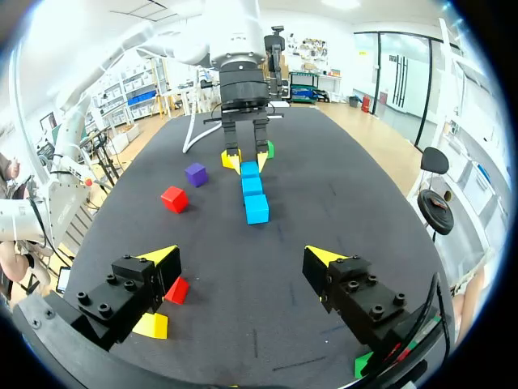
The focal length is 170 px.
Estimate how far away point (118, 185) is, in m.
0.340
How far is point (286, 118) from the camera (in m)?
0.562
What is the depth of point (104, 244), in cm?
21.4
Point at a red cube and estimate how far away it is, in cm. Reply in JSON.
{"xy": [175, 200], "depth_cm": 25.2}
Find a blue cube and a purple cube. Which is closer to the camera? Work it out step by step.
Blue cube: pixel (256, 204), depth ≈ 23.5 cm
Purple cube: pixel (195, 173), depth ≈ 29.9 cm
Depths: 23.5 < 29.9
Answer: blue cube
